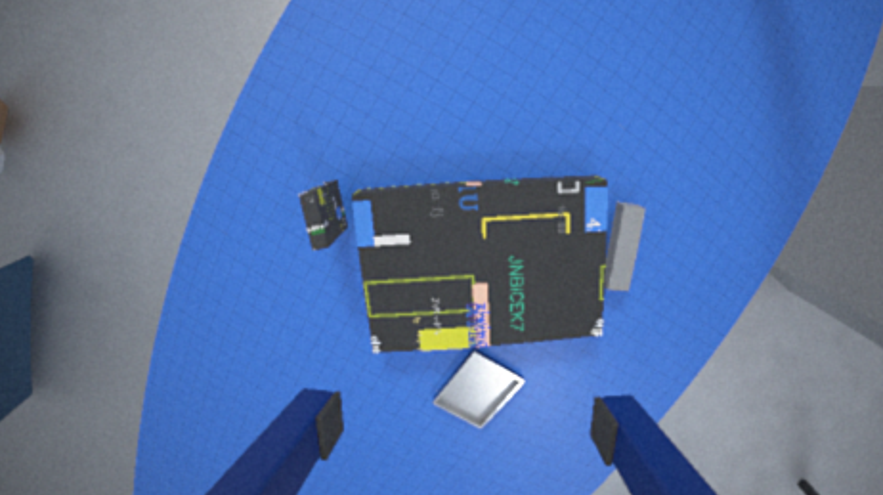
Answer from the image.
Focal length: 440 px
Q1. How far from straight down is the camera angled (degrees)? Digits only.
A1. 16

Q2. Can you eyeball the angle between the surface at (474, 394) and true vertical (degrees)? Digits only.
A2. 90

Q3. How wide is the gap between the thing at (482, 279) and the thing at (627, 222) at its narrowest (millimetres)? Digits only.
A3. 6

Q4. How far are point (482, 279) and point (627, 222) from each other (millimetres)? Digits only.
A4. 128

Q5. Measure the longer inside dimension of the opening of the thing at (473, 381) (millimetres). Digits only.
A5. 63

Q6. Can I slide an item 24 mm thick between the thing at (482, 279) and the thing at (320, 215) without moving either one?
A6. no

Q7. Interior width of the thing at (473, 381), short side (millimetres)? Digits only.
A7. 52

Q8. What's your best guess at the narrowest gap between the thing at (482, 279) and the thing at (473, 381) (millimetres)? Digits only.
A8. 14

